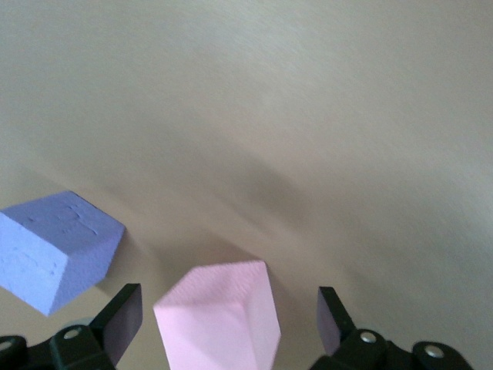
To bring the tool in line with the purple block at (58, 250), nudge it left.
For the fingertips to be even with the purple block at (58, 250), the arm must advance 0.029 m.
